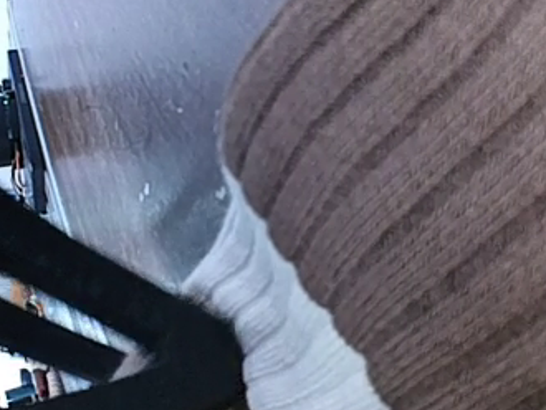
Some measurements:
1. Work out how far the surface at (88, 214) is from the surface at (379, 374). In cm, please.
I get 21.3cm.
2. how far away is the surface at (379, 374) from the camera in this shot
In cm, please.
I'd say 6.4cm.
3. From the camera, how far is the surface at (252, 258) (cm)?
The depth is 8.8cm.
